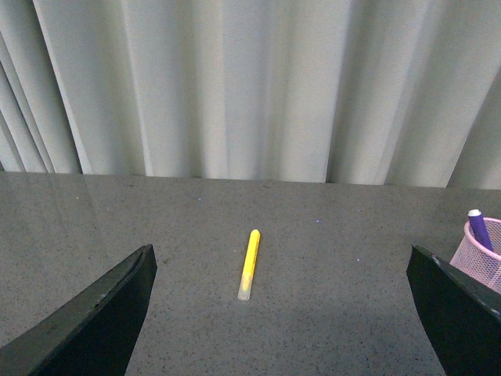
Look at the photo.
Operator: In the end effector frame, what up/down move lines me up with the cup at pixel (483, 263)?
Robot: Down 7.7 in.
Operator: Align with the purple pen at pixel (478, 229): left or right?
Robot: Right.
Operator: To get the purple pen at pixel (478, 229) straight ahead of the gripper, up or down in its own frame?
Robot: Down.
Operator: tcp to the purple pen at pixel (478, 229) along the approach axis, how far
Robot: About 9.6 in.
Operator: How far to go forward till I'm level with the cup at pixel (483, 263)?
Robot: About 8.1 in.
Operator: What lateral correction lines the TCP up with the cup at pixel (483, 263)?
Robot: Right 10.9 in.
